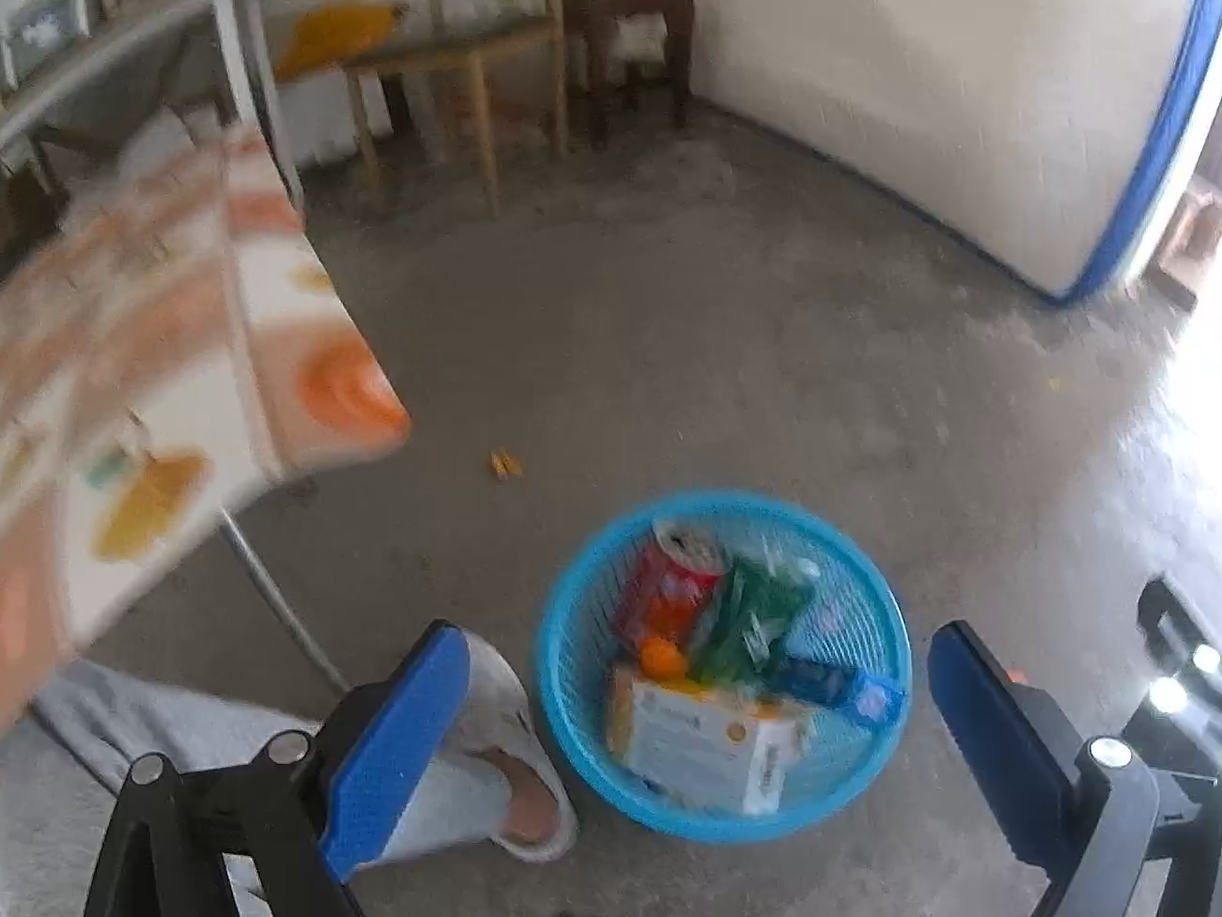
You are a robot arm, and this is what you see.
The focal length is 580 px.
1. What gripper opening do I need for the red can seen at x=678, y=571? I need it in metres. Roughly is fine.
0.05
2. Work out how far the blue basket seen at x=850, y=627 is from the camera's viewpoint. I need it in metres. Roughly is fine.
0.41
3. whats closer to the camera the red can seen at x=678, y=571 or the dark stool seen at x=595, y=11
red can
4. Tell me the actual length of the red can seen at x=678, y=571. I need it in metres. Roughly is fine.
0.09
